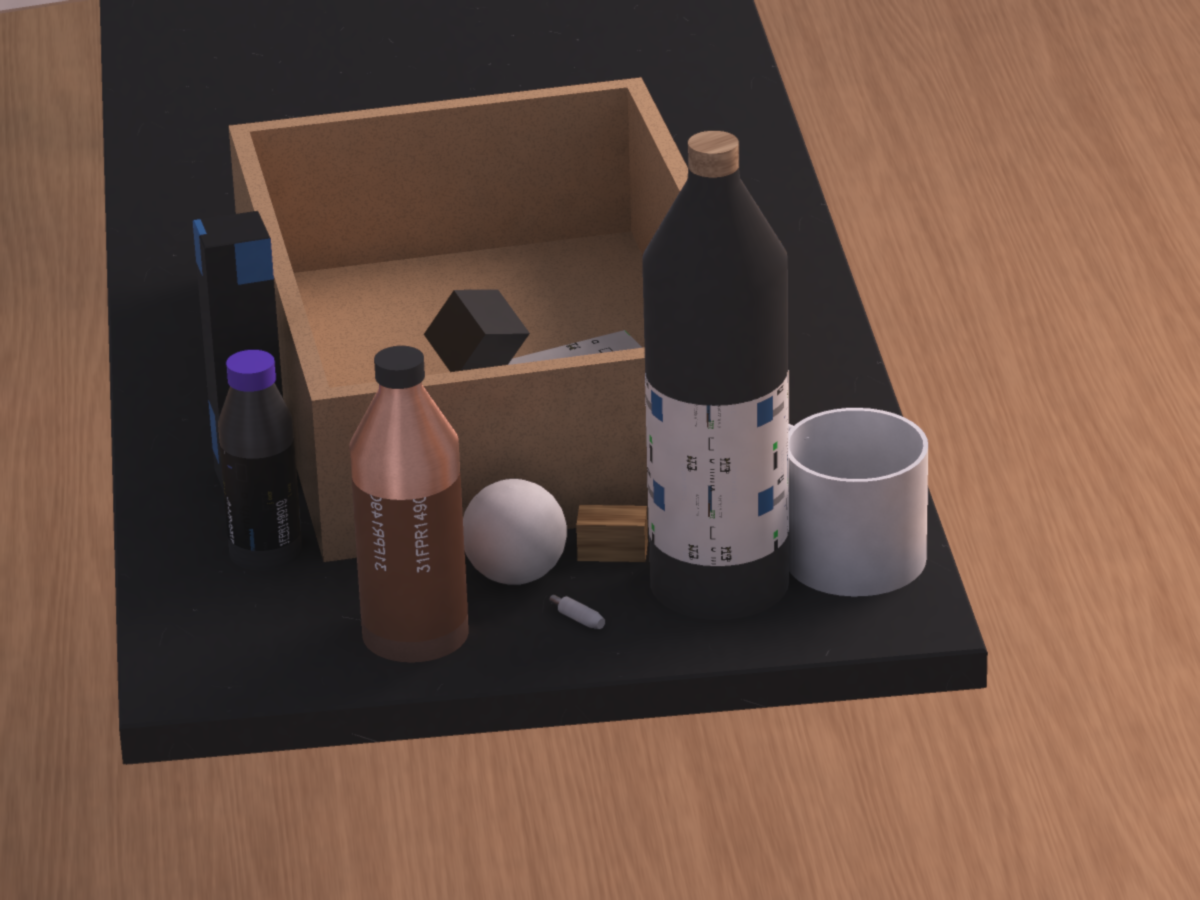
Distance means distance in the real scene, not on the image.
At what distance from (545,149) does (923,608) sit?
55.6 cm

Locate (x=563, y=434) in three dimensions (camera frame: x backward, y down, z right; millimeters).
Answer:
(-2603, -10, -23)

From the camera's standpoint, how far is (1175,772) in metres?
3.701

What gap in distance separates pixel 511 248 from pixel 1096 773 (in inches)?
39.43

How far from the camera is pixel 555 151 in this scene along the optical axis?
293.9 cm

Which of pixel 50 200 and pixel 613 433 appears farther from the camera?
pixel 50 200

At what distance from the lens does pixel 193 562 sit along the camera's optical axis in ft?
8.587

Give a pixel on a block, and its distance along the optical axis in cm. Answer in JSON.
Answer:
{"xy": [476, 331], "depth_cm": 271.4}

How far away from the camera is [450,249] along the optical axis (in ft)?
9.715

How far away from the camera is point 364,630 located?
2524 millimetres

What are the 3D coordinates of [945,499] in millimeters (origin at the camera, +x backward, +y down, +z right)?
(-4117, 50, 349)

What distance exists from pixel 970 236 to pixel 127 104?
1610 millimetres

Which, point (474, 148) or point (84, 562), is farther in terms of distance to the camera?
point (84, 562)

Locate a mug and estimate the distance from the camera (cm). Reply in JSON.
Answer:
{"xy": [857, 501], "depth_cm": 252.6}

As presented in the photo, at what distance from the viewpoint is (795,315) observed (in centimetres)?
287.6

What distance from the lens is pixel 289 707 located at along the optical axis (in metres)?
2.473

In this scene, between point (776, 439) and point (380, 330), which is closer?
point (776, 439)

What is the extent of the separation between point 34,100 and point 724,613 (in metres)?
2.599

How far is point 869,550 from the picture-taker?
8.350 ft
